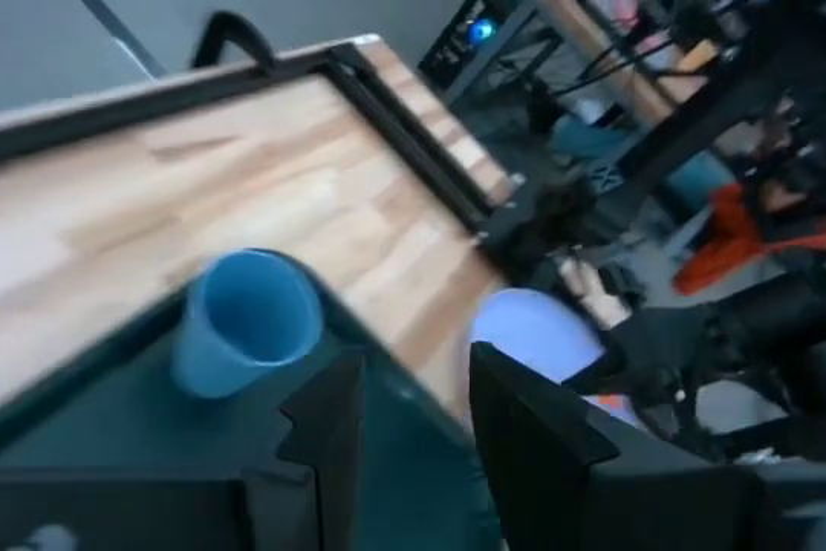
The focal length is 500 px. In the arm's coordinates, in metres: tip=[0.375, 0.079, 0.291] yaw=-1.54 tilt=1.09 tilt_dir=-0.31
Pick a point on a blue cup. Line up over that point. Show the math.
Blue cup: at (251, 319)
Spot straight below the gripper: (134, 550)
Error right in the image ≈ 0.032 m
Error up in the image ≈ 0.149 m
Image right, in the arm's axes = (cos(yaw), sin(yaw)) = (cos(-1.54), sin(-1.54)) = (0.031, -1.000)
Image up, in the arm's axes = (-sin(yaw), cos(yaw)) = (1.000, 0.031)
Move = error right · image right + error up · image up = 0.032 · (0.031, -1.000) + 0.149 · (1.000, 0.031) = (0.150, -0.027) m
New position = tip + move = (0.375, 0.079) + (0.150, -0.027) = (0.525, 0.052) m
Length of the move = √(0.150² + (-0.027)²) = 0.152 m
Already lined up (within 0.02 m)? 0.152 ≥ 0.02, so no
